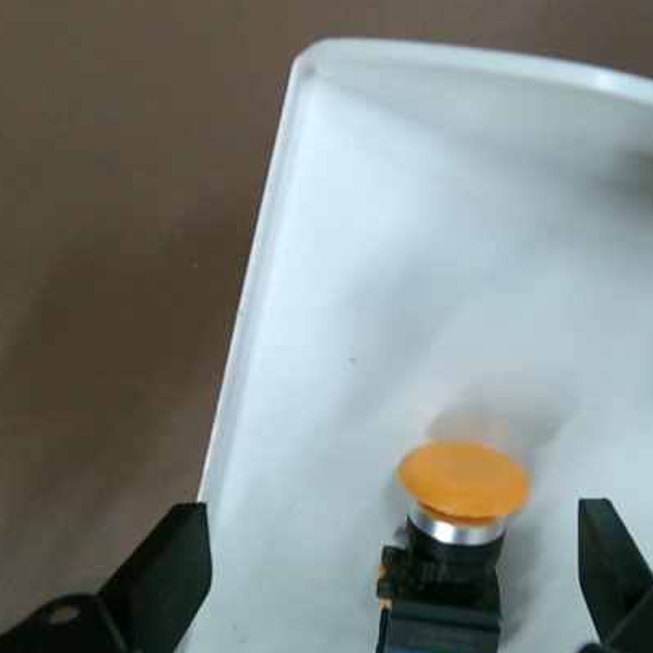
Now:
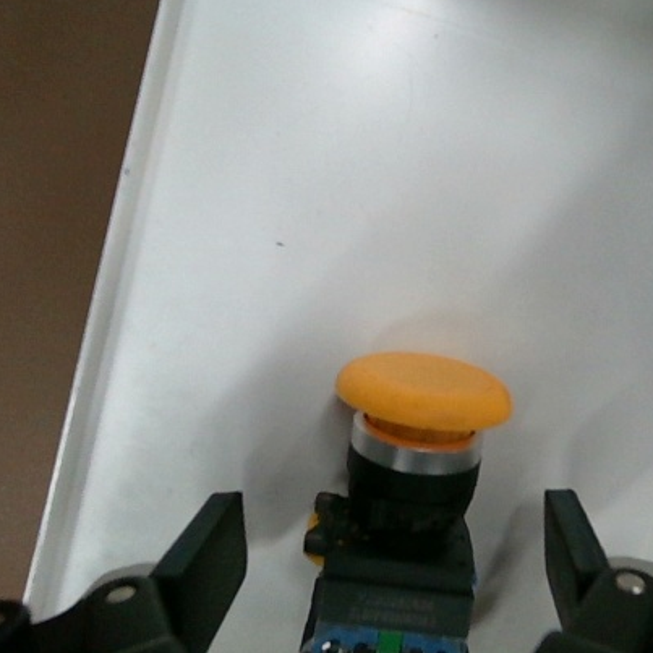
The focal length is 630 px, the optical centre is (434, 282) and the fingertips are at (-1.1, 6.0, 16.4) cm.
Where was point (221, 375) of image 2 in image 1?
[309, 457]
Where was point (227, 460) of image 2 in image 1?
[314, 523]
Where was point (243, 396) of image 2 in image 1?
[326, 473]
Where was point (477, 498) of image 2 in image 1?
[504, 551]
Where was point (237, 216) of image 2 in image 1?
[320, 340]
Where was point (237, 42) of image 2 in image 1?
[320, 212]
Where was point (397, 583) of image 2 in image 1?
[444, 621]
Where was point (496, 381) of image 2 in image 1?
[515, 467]
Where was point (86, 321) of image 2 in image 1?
[210, 417]
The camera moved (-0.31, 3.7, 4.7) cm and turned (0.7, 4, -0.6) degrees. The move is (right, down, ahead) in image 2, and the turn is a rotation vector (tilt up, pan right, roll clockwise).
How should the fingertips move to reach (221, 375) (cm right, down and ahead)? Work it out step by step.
In image 1: (309, 457)
Lens distortion: small
Corrected for the turn = (309, 457) rotated by (-0.7, -4, 0.6) degrees = (260, 467)
Parallax in y = 467 − 375 = 92 px
Pixels from centre = 467 − 282 = 185 px
Depth = (focal length × move down − pixels from centre × move ahead) ÷ parallax = (630 × 3.7 − 185 × 4.7) ÷ 92 = (2331 − 869.5) ÷ 92 = 1461.5 ÷ 92 = 15.9 cm
Right of the camera = (x − centre x) × depth ÷ focal length = (221 − 434) × 15.9 ÷ 630 = -5.4 cm
Down from the camera = (y − centre y) × depth ÷ focal length = (375 − 282) × 15.9 ÷ 630 = 2.3 cm
From the fingertips = (right, down, depth) − fingertips = (-5.4, 2.3, 15.9) − (-1.1, 6.0, 16.4) = (-4.3, -3.7, -0.5) cm
Between the fingers? no
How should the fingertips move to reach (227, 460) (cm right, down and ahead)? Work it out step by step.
In image 1: (314, 523)
Lens distortion: small
Corrected for the turn = (314, 523) rotated by (-0.7, -4, 0.6) degrees = (264, 534)
Parallax in y = 534 − 460 = 74 px
Pixels from centre = 534 − 282 = 252 px
Depth = (focal length × move down − pixels from centre × move ahead) ÷ parallax = (630 × 3.7 − 252 × 4.7) ÷ 74 = (2331 − 1184.4) ÷ 74 = 1146.6 ÷ 74 = 15.5 cm
Right of the camera = (x − centre x) × depth ÷ focal length = (227 − 434) × 15.5 ÷ 630 = -5.1 cm
Down from the camera = (y − centre y) × depth ÷ focal length = (460 − 282) × 15.5 ÷ 630 = 4.4 cm
From the fingertips = (right, down, depth) − fingertips = (-5.1, 4.4, 15.5) − (-1.1, 6.0, 16.4) = (-4.0, -1.6, -0.9) cm
Between the fingers? maybe
